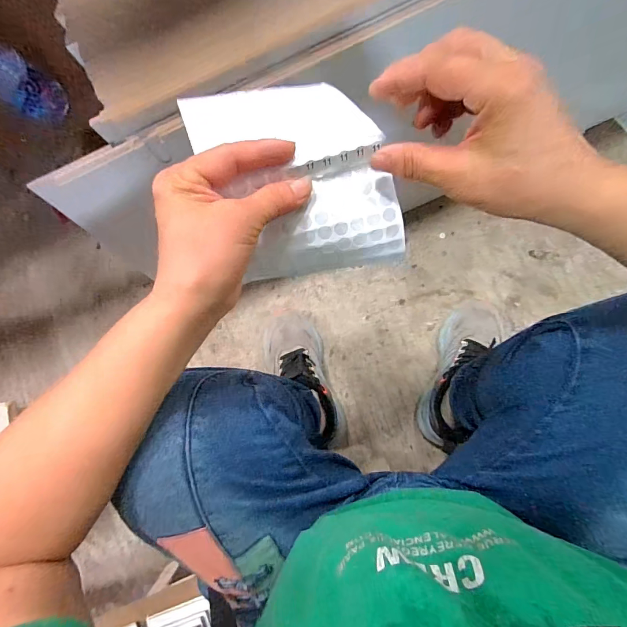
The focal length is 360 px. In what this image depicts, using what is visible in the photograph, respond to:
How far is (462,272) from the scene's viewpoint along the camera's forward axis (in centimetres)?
69.0

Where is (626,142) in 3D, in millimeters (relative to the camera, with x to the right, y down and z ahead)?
(591, -322, 685)

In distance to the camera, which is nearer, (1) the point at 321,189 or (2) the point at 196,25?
(1) the point at 321,189

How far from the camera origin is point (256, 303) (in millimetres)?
707

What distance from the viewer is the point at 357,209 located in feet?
0.828

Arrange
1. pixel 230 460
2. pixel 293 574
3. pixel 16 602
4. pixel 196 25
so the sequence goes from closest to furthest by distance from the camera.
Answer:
pixel 16 602
pixel 293 574
pixel 230 460
pixel 196 25

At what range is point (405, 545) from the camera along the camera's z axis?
224 mm

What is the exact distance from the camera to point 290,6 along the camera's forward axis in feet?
1.351

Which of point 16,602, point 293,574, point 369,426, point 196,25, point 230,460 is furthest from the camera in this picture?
point 369,426

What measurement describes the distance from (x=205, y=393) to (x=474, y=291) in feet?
1.856

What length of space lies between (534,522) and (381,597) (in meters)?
0.224

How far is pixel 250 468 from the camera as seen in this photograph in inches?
11.06

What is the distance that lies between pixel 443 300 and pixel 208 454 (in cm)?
52.7

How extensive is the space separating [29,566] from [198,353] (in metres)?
0.512

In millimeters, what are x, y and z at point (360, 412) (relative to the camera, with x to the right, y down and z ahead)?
(88, 184, 675)

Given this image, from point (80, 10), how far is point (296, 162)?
0.360 meters

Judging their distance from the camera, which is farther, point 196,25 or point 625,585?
point 196,25

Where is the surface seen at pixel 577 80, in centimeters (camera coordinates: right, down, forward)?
(51.4, -45.3, 70.6)

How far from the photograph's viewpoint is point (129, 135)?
1.334 ft

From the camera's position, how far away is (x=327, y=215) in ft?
0.822

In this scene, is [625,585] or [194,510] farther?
[194,510]

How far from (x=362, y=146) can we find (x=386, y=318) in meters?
0.466

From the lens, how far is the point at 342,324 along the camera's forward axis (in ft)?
2.258
